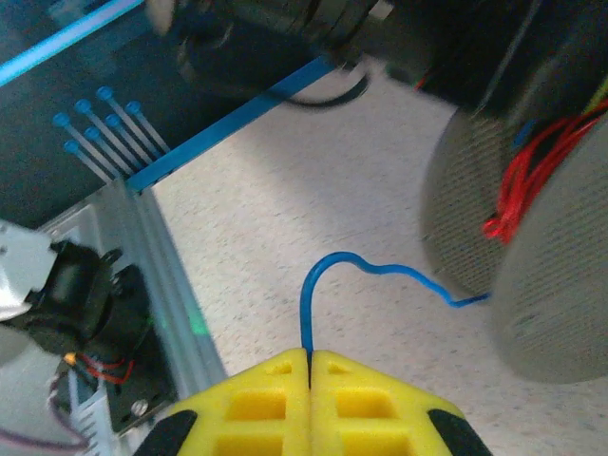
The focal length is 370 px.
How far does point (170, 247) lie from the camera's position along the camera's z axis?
19.49 inches

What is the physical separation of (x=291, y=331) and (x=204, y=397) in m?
0.312

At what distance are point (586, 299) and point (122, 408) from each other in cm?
40.1

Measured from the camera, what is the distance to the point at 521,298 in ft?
0.504

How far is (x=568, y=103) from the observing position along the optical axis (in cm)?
14.8

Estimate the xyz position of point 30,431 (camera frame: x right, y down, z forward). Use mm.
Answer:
(-300, 218, 403)

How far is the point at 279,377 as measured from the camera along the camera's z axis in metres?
0.076

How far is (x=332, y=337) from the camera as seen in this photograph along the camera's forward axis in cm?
35.6

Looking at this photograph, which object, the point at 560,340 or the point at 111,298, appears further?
the point at 111,298

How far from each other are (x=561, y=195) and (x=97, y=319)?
0.360 m

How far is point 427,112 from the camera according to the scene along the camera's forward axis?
19.26 inches

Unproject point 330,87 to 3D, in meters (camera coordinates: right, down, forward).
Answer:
(0.039, -0.229, 0.589)

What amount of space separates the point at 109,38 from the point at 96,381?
44.3 cm

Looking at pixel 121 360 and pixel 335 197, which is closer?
pixel 121 360

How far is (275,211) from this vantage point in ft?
1.552

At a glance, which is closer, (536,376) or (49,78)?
(536,376)

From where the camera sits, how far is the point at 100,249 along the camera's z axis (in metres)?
0.536

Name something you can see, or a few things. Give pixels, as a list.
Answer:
- single cable [327,260]
